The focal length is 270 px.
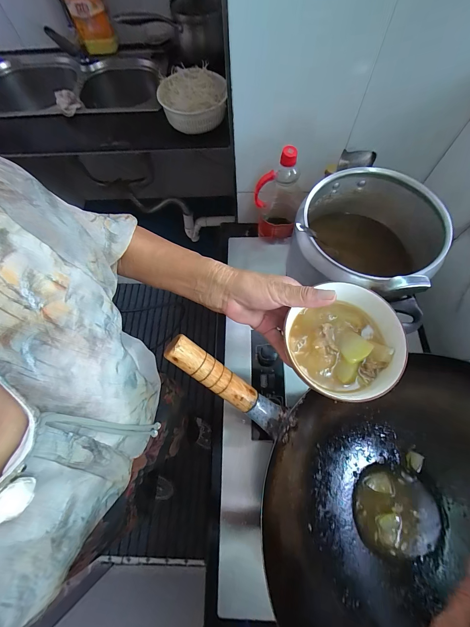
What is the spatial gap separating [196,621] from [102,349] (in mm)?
991

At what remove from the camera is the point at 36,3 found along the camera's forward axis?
100.9 cm

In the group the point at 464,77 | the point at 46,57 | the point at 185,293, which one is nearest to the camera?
the point at 185,293

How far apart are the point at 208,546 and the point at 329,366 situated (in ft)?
3.74

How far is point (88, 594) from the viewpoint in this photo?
35.56 inches

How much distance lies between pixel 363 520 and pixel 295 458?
0.16 m

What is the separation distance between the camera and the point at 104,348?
275mm

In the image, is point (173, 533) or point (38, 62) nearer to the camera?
point (173, 533)

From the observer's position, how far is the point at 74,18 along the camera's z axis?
102.7 centimetres

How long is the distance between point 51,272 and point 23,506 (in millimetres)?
172

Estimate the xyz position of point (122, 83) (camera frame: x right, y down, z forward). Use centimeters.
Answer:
(-52.7, -107.9, 126.5)

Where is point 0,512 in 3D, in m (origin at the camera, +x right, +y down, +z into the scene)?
(-0.155, 0.132, 0.179)

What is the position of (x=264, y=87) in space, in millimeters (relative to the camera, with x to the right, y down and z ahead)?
(94, -724, 862)

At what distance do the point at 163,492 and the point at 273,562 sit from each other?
974 millimetres

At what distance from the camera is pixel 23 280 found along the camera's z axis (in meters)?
0.20

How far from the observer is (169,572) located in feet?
3.37

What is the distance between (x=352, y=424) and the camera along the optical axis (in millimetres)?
443

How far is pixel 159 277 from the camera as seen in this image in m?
0.36

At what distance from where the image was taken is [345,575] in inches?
14.60

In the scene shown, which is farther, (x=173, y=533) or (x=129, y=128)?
(x=173, y=533)

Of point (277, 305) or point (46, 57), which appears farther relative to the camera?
point (46, 57)

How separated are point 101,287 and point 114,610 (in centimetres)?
110.0

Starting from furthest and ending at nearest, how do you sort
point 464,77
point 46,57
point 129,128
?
point 46,57, point 129,128, point 464,77
